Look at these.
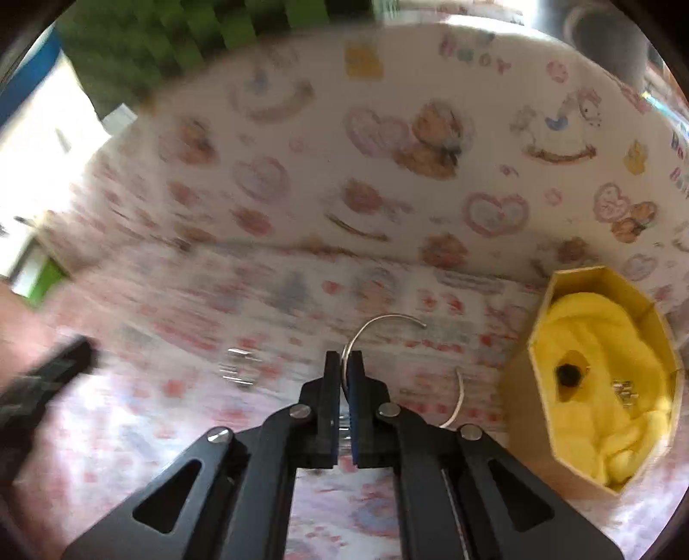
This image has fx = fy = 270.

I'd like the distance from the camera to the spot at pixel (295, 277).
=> approx. 6.8 in
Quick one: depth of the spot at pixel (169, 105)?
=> approx. 3.9 in
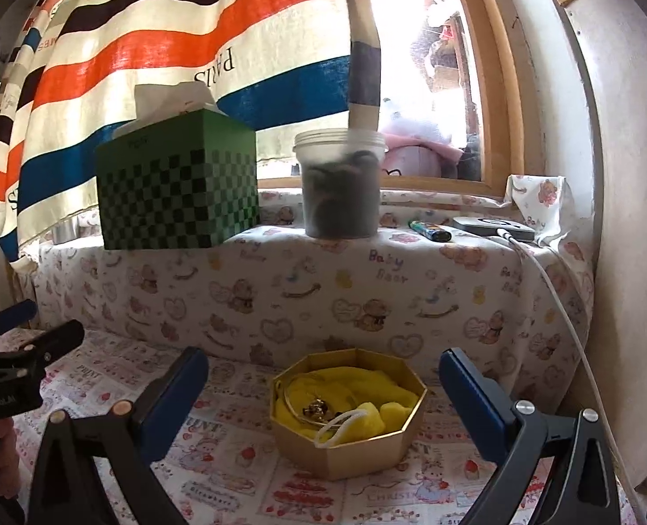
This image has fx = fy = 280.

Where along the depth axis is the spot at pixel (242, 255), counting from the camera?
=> approx. 10.2 in
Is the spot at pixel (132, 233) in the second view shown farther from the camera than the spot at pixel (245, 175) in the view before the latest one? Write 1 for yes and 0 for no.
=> 1
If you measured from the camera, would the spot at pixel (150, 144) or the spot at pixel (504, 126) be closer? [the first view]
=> the spot at pixel (504, 126)
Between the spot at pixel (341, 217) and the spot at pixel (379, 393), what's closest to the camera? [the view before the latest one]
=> the spot at pixel (379, 393)
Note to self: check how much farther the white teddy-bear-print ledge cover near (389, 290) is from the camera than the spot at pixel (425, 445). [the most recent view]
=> approx. 2.8 in
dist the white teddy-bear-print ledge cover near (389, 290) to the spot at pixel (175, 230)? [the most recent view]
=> approx. 8.4 in
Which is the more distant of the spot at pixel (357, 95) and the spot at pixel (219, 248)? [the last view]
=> the spot at pixel (219, 248)
